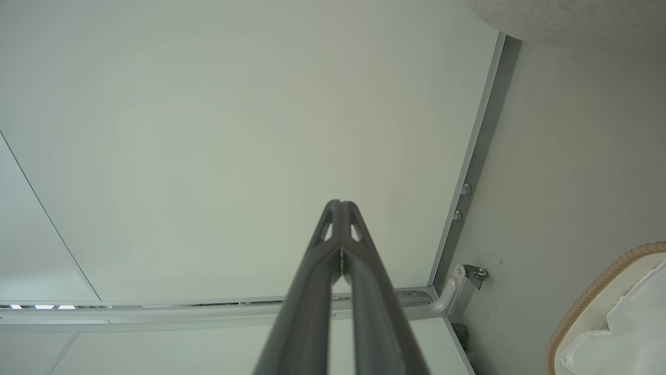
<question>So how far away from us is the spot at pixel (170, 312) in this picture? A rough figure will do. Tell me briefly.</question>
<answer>The spot at pixel (170, 312) sits about 31 in away.</answer>
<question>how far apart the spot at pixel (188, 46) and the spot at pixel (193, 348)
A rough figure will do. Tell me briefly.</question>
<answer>That's roughly 31 in.</answer>
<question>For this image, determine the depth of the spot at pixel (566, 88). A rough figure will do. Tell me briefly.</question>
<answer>I'd say 19 in.</answer>
